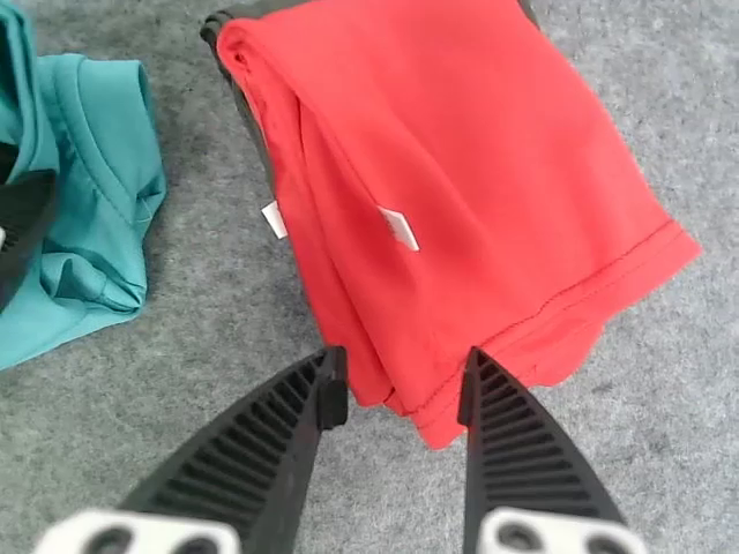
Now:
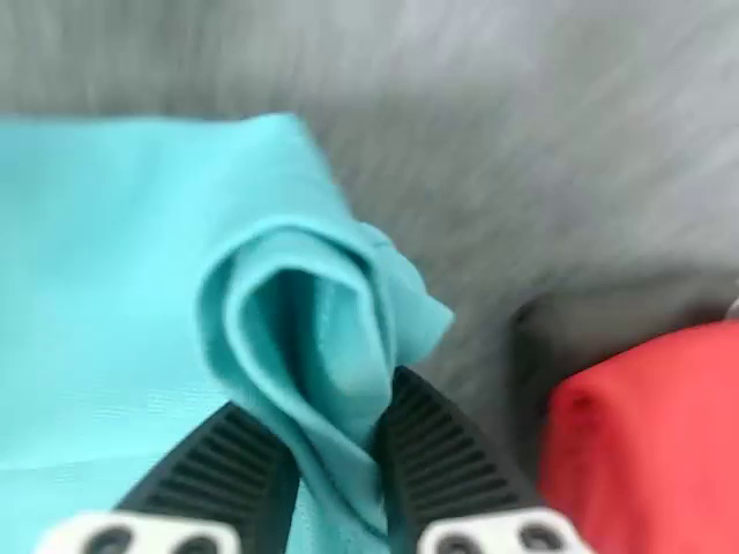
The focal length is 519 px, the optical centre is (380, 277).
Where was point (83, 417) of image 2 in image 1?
out of view
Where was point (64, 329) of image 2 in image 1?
out of view
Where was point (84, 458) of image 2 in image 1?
out of view
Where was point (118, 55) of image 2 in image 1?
out of view
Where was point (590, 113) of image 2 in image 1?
out of view
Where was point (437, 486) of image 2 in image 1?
on the gripper
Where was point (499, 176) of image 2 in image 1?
out of view
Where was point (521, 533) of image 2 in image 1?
on the gripper
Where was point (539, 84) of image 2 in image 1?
out of view
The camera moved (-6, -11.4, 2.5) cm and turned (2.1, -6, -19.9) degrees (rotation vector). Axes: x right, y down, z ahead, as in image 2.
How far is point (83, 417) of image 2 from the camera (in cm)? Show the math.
Same point in image 1: out of view, so can't triangulate
Depth ≈ 17.3 cm
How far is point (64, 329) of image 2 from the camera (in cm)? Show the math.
Same point in image 1: out of view, so can't triangulate
Depth ≈ 17.2 cm
